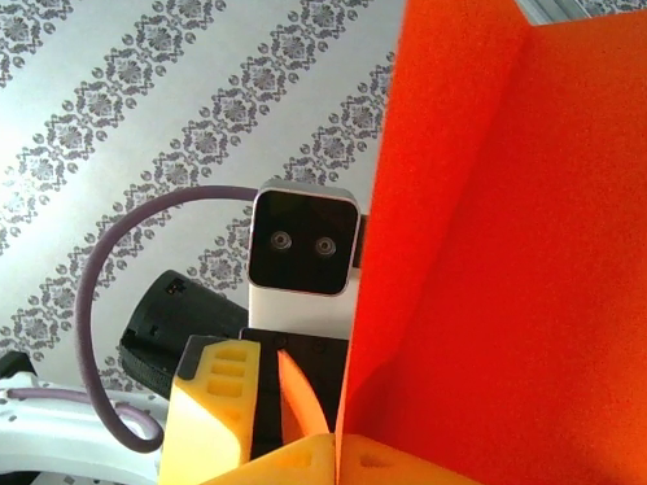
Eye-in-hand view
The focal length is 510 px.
Input: What distance separates point (158, 344) from the camera? Tell me briefly.
Output: The camera is 27.3 centimeters from point (158, 344).
Input: In this picture, how far from the camera is point (241, 71)? Tell me briefly.
Output: Roughly 71.8 centimeters from the viewpoint.
Input: Estimate depth: point (339, 40). Tell me briefly.
Output: About 73.0 centimeters.
